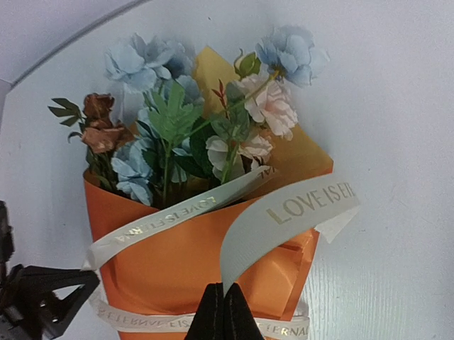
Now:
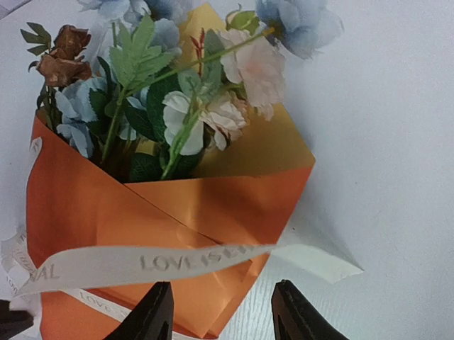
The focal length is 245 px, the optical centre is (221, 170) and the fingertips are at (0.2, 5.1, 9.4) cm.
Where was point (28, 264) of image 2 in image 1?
[110, 313]
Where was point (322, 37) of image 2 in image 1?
[315, 69]
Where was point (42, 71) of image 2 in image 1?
[88, 142]
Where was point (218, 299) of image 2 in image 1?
[284, 288]
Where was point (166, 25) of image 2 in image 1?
[186, 81]
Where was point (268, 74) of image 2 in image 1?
[282, 108]
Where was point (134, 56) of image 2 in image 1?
[171, 115]
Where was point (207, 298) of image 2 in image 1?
[277, 287]
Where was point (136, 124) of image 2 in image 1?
[188, 169]
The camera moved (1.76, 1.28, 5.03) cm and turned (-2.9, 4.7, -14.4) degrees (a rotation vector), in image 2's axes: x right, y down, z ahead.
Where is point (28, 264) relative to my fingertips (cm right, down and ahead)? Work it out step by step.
In image 1: (110, 313)
Lens distortion: too large to triangulate
Depth ≈ 18.8 cm
Right of the camera ≈ -20.4 cm
Down from the camera ≈ 9.9 cm
From the fingertips = (right, down, depth) − fingertips = (-20.4, 9.9, 18.8) − (0.2, 5.1, 9.4) = (-20.6, 4.8, 9.4) cm
Would the fingertips close on that exact spot? no
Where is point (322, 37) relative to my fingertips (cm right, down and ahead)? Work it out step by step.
In image 1: (315, 69)
Lens distortion: too large to triangulate
Depth ≈ 12.8 cm
Right of the camera ≈ 6.3 cm
Down from the camera ≈ -8.3 cm
From the fingertips = (right, down, depth) − fingertips = (6.3, -8.3, 12.8) − (0.2, 5.1, 9.4) = (6.1, -13.4, 3.4) cm
Would the fingertips close on that exact spot? no
